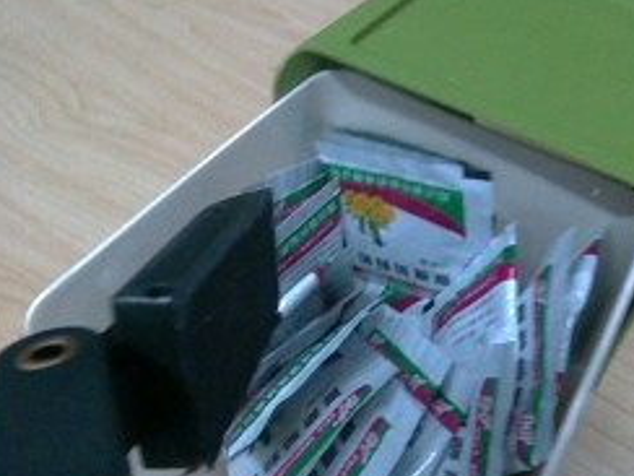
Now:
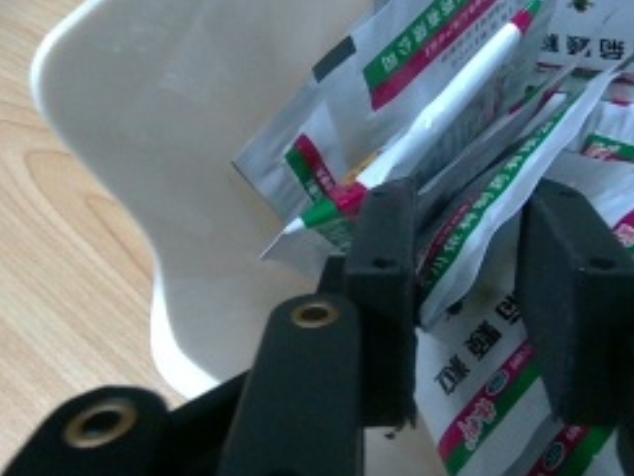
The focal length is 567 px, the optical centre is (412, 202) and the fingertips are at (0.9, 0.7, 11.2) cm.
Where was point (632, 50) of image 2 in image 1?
[413, 272]
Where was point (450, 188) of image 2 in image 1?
[282, 359]
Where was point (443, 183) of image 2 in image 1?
[277, 356]
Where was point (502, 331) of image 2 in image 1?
[286, 461]
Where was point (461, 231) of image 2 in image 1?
[266, 399]
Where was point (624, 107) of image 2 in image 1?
[398, 312]
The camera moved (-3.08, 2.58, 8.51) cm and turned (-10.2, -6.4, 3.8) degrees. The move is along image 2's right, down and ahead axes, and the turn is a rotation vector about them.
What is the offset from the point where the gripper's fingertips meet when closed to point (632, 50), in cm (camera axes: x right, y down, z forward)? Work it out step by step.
Match in image 1: (413, 272)
Lens distortion: small
Corrected for the turn = (413, 272) rotated by (10.2, 6.4, -3.8) degrees = (478, 168)
Disparity in x = 478 - 632 = -154 px
Pixels from centre = 478 - 412 = 66 px
Depth = (focal length · move right - pixels from centre · move ahead) / disparity = (567 · (-3.08) - 66 · 8.51) / (-154) = (-1746.36 - 561.66) / (-154) = -2308.02 / (-154) = 15.0 cm
Right of the camera = (x - centre x) · depth / focal length = (632 - 412) · 15.0 / 567 = 5.8 cm
Down from the camera = (y - centre y) · depth / focal length = (50 - 202) · 15.0 / 567 = -4.0 cm
From the fingertips = (right, down, depth) - fingertips = (5.8, -4.0, 15.0) - (0.9, 0.7, 11.2) = (4.9, -4.7, 3.8) cm
Between the fingers? no
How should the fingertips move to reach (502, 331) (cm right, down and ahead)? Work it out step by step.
Match in image 1: (286, 461)
Lens distortion: small
Corrected for the turn = (286, 461) rotated by (10.2, 6.4, -3.8) degrees = (370, 349)
Disparity in x = 370 - 502 = -132 px
Pixels from centre = 370 - 412 = -42 px
Depth = (focal length · move right - pixels from centre · move ahead) / disparity = (567 · (-3.08) - (-42) · 8.51) / (-132) = (-1746.36 - (-357.42)) / (-132) = -1388.94 / (-132) = 10.5 cm
Right of the camera = (x - centre x) · depth / focal length = (502 - 412) · 10.5 / 567 = 1.7 cm
Down from the camera = (y - centre y) · depth / focal length = (331 - 202) · 10.5 / 567 = 2.4 cm
From the fingertips = (right, down, depth) - fingertips = (1.7, 2.4, 10.5) - (0.9, 0.7, 11.2) = (0.8, 1.7, -0.7) cm
Between the fingers? maybe
